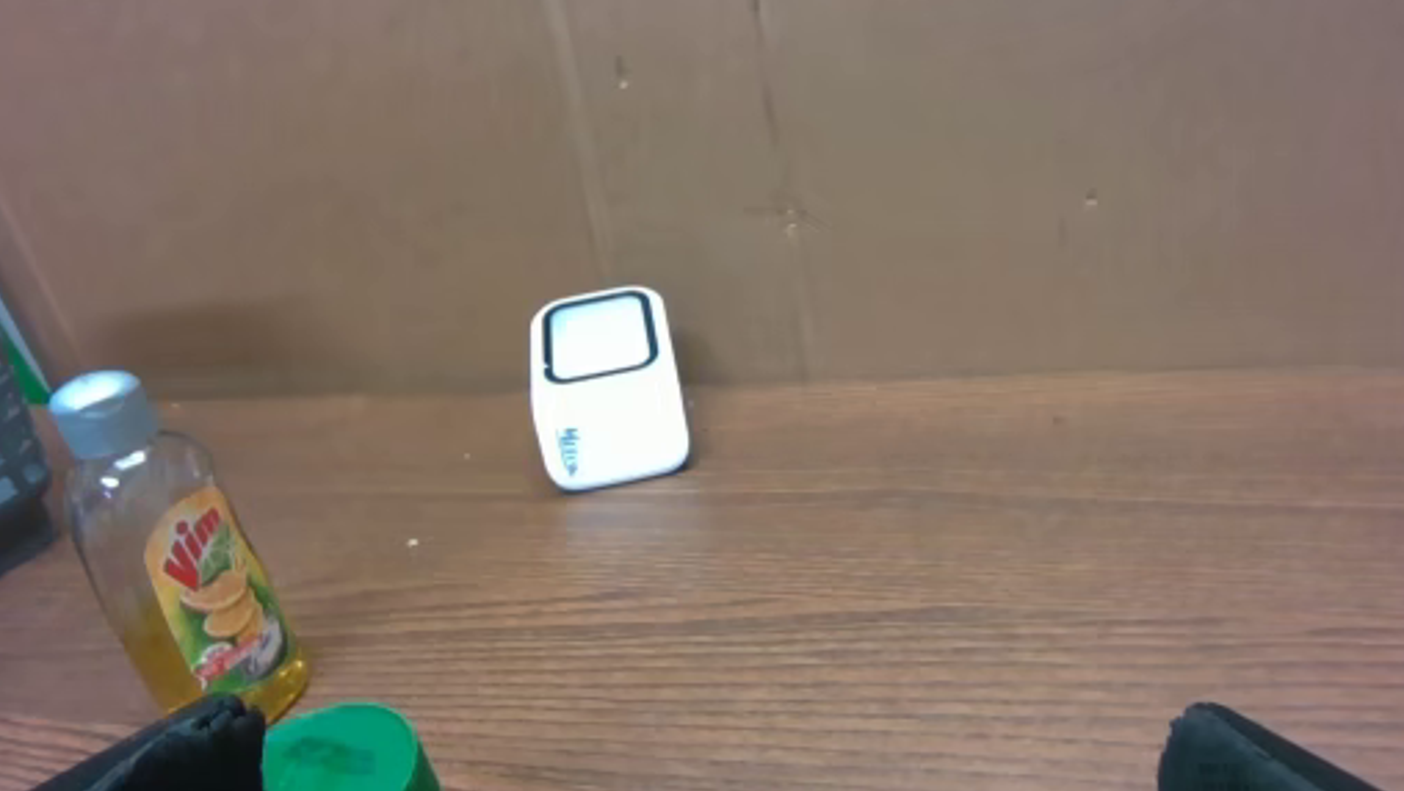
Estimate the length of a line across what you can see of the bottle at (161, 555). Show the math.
True span: about 6.2 cm
Edges: (96, 588), (237, 518)
Span in pixels = sqrt((237 - 96)^2 + (588 - 518)^2) = 157 px
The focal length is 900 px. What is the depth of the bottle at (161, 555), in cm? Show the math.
Depth = focal length * true span / span in pixels = 900 * 6.2 / 157 = 35.5 cm
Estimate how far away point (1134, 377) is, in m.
0.58
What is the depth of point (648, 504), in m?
0.53
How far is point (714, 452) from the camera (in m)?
0.57
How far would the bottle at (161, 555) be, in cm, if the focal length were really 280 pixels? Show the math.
Depth = focal length * true span / span in pixels = 280 * 6.2 / 157 = 11.1 cm
